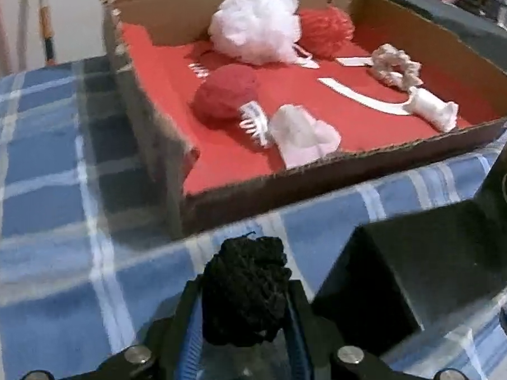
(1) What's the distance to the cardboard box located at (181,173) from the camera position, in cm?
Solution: 14.3 centimeters.
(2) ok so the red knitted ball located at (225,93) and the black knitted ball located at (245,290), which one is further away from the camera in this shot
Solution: The red knitted ball.
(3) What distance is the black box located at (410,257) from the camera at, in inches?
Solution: 3.9 inches.
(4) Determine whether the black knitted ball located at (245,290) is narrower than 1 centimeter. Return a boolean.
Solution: False
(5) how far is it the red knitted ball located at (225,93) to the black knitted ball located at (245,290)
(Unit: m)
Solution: 0.162 meters.
